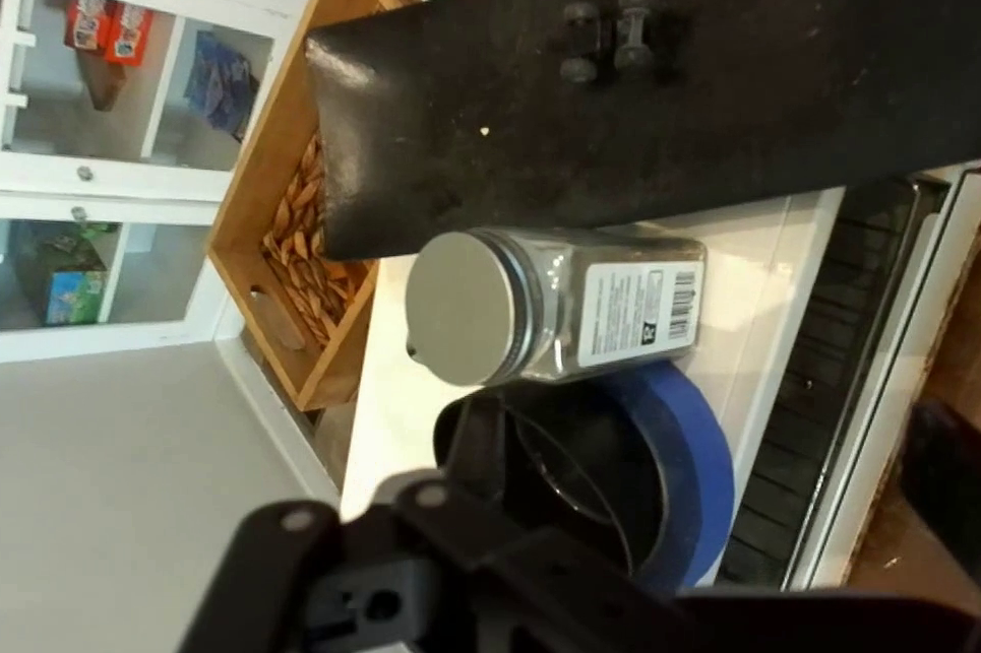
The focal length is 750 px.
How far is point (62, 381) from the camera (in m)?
1.984
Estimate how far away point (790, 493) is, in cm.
41.1
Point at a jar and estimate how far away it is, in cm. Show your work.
Position in the image: (551, 306)
Endpoints: (555, 230), (555, 381)
Span in pixels = 381 − 230 = 151 px
Actual span ≈ 4.4 cm
Depth = focal length × actual span ÷ span in pixels = 750 × 4.4 ÷ 151 = 21.9 cm
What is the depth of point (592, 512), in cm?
27.7
